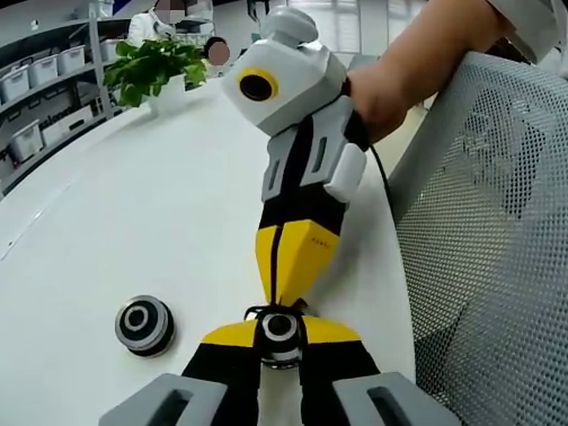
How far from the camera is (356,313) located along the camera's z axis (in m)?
0.14

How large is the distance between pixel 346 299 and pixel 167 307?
12.2cm

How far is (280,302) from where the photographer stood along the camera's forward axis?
0.12 m

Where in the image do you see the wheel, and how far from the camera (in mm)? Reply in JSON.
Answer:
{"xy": [277, 340], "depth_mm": 114}

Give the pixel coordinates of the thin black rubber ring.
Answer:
(271, 311)

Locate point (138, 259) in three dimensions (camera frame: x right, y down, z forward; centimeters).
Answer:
(-13.4, 4.3, 18.7)

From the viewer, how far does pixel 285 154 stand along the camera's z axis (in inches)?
6.61

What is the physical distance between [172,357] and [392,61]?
299 millimetres

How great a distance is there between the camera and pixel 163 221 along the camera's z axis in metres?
0.23

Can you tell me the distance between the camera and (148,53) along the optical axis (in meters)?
0.53

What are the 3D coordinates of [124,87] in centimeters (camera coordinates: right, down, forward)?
(-51.3, -40.1, 55.9)

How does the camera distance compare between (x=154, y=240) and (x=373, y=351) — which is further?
(x=154, y=240)

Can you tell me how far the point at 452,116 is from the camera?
0.18 meters

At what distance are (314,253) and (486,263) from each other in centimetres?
12.9

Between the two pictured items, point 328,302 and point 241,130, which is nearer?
point 328,302

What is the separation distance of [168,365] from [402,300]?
162 mm

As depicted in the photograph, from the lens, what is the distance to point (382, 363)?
0.11 metres

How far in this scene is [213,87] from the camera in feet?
3.63

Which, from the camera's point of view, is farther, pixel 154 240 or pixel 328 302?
pixel 154 240
